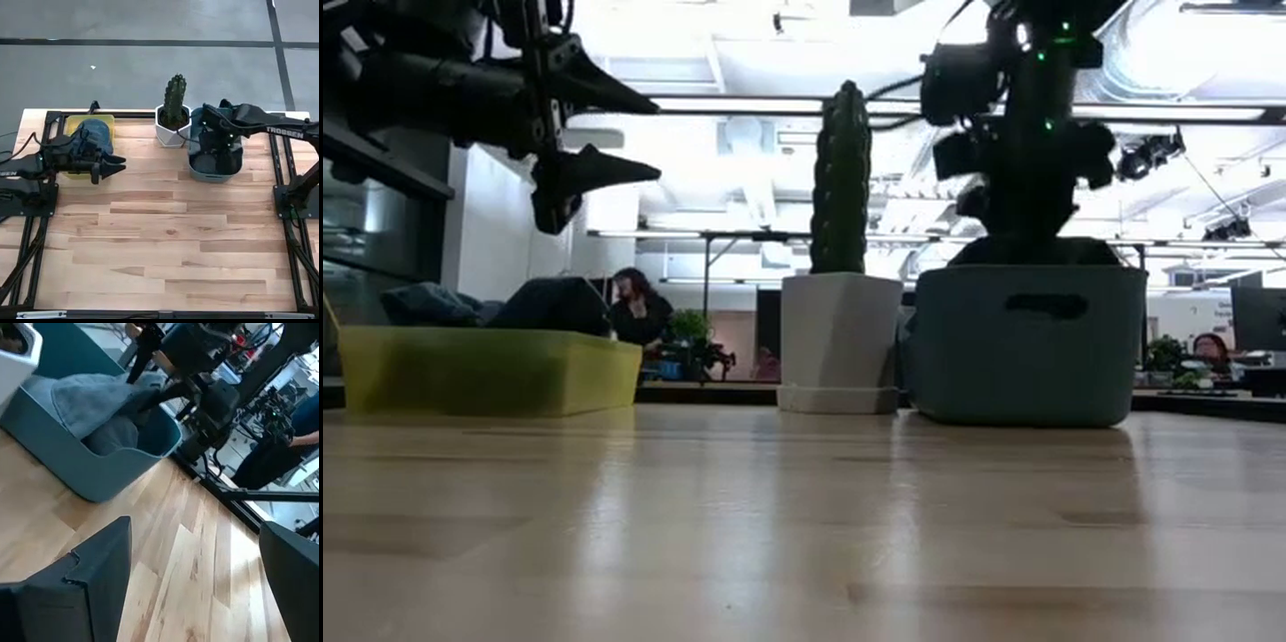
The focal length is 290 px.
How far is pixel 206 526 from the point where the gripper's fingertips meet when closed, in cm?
49.2

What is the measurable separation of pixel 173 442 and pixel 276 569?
1.145ft

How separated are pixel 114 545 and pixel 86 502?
0.335 metres

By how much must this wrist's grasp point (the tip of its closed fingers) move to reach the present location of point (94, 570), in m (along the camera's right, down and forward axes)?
(-0.033, 0.000, -0.042)

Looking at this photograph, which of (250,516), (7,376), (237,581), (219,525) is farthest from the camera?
(250,516)

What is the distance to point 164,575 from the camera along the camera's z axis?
1.325ft

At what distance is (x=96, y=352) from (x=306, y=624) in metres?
0.499

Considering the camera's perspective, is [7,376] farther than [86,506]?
No

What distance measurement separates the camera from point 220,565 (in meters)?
0.521

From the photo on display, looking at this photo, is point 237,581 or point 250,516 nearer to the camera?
point 237,581

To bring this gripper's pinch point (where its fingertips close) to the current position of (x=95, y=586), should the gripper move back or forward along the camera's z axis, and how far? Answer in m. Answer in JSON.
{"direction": "back", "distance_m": 0.043}

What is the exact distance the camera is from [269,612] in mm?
522

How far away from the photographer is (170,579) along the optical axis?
40.7cm

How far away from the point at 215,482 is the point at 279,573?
2.080ft

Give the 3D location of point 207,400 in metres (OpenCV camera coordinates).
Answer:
(0.068, -0.114, 0.398)

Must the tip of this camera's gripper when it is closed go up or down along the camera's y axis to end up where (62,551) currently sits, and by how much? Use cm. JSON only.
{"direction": "down", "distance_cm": 5.6}

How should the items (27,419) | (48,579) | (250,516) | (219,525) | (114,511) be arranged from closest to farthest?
(48,579) → (27,419) → (114,511) → (219,525) → (250,516)

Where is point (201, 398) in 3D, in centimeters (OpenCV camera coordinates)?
(5.8, -11.5, 39.2)

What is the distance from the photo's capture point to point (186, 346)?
320 millimetres

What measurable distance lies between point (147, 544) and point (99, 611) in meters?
0.364

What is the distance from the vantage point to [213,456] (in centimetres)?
73.0

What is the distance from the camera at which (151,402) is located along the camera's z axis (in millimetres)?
396

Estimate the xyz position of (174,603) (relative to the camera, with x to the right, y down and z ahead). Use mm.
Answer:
(21, 162, 382)

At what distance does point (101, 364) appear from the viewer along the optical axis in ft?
1.589

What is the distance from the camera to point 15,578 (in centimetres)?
27.2

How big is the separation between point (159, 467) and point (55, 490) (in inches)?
11.07

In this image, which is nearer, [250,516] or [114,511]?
[114,511]
